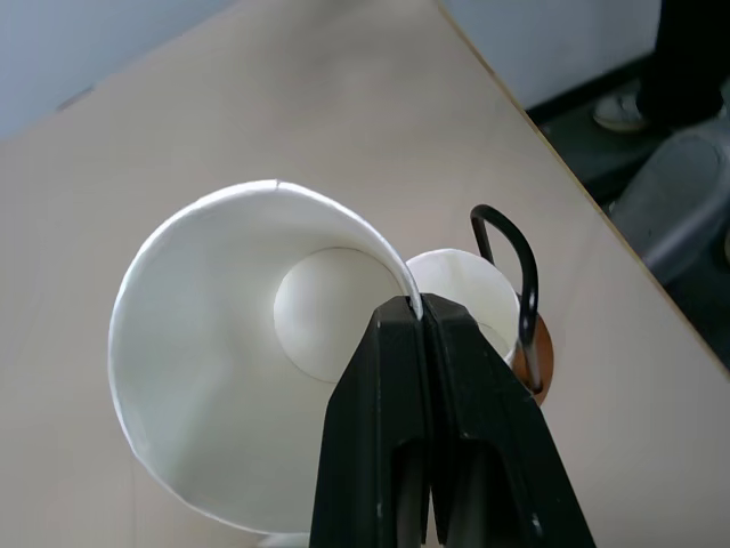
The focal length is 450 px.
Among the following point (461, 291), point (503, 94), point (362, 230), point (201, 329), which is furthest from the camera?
point (503, 94)

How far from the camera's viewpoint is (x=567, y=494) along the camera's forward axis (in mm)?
57

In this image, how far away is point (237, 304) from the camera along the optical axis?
142 mm

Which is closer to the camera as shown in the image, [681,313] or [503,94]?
[681,313]

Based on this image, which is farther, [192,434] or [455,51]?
[455,51]

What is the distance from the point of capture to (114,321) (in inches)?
3.79

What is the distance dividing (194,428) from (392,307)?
0.06 m

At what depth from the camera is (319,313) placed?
0.16m

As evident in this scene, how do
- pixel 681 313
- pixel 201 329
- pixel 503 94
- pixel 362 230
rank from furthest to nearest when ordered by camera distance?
pixel 503 94, pixel 681 313, pixel 201 329, pixel 362 230

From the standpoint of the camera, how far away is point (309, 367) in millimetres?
158

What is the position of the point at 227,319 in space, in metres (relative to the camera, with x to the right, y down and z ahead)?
(-0.042, 0.013, 0.139)

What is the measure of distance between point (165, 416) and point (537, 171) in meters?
0.30

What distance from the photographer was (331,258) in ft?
0.50

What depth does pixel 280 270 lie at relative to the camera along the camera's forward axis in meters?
0.15

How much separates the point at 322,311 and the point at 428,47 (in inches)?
14.02

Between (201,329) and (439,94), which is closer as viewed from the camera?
(201,329)

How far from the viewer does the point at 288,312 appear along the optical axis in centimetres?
15.9

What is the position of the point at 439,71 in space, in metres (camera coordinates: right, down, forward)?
(0.067, -0.185, 0.403)

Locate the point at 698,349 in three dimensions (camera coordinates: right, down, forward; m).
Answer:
(0.189, 0.042, 0.251)

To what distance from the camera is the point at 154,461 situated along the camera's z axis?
95mm

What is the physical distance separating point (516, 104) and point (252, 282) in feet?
1.00

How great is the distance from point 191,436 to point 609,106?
4.051 feet

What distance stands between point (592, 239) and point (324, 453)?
11.26 inches
